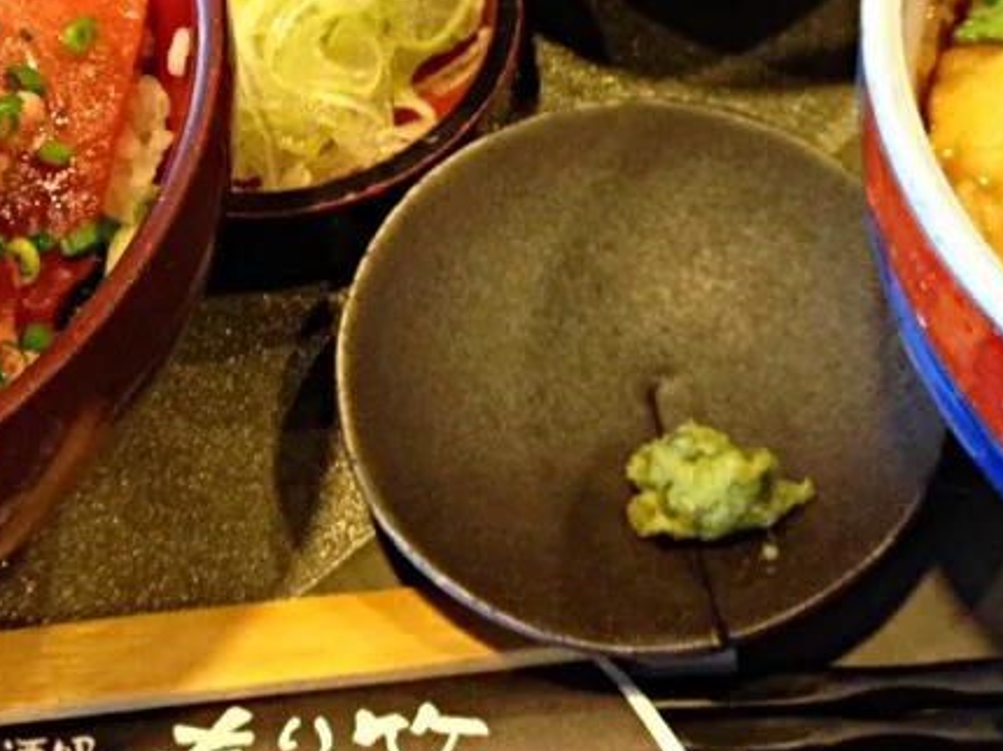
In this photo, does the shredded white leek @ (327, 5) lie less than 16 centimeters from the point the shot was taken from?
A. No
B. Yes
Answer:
A.
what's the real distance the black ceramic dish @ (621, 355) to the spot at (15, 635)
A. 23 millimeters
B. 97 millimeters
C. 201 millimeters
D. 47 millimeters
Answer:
B.
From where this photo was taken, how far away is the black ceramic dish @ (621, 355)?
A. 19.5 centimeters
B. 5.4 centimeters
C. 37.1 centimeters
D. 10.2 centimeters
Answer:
C.
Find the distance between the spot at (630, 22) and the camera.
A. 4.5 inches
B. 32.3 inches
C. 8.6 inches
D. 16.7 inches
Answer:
D.
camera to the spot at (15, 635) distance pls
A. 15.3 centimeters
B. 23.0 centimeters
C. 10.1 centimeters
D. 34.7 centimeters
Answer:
D.
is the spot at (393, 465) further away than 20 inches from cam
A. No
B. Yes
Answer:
A.
